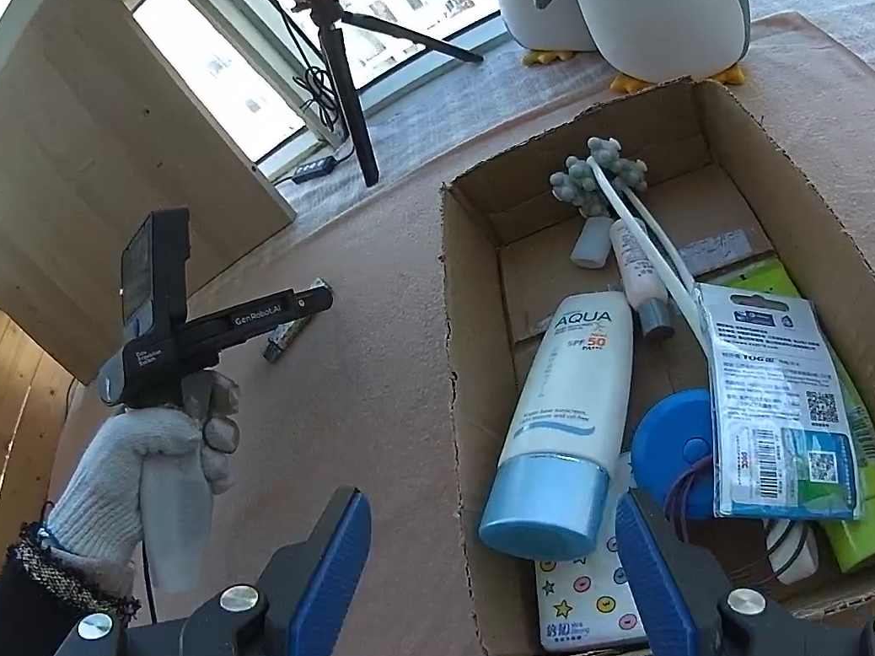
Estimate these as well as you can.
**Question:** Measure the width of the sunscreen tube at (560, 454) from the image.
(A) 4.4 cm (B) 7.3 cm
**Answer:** (A)

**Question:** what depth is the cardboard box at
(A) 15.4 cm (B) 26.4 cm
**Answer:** (B)

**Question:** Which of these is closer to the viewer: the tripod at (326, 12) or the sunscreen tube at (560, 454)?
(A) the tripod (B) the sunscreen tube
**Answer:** (B)

